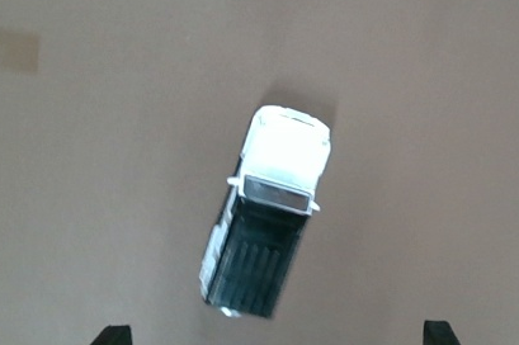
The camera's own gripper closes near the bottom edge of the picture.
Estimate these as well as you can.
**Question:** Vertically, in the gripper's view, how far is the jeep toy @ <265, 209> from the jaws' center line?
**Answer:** 1.6 cm up

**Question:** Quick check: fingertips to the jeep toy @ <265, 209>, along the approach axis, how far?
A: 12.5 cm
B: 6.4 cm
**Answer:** A

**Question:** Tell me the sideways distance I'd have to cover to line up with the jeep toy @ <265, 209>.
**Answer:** 1.6 cm left

